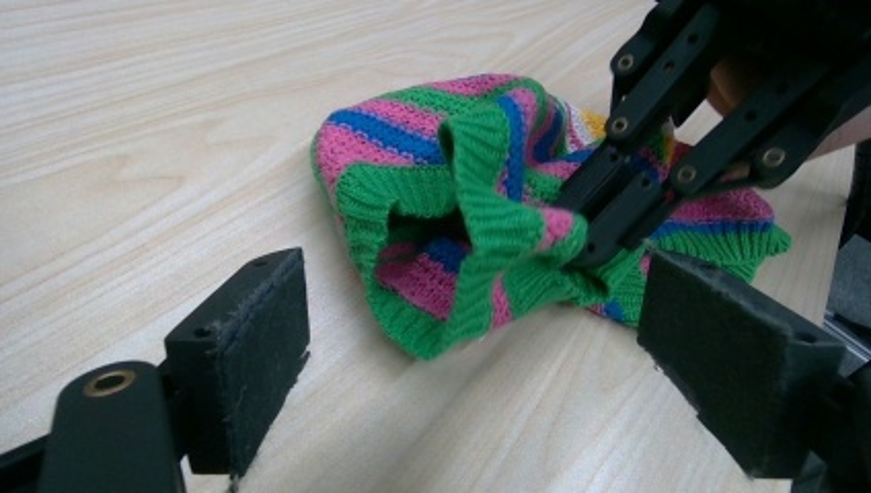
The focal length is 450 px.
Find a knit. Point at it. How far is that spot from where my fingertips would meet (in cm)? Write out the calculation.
Where the fingertips would meet: pixel (473, 276), depth ≈ 11.4 cm
Knit: pixel (436, 175), depth ≈ 15.1 cm
Forward = object depth - fingertip depth = 15.1 - 11.4 = 3.7 cm
Right of the fingertips ≈ -0.9 cm
Down from the fingertips ≈ -3.2 cm
Distance = √(forward² + right² + down²) = √(3.7² + (-0.9)² + (-3.2)²) = 5.0 cm
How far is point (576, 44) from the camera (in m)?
0.323
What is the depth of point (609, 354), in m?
0.170
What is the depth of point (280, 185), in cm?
18.2
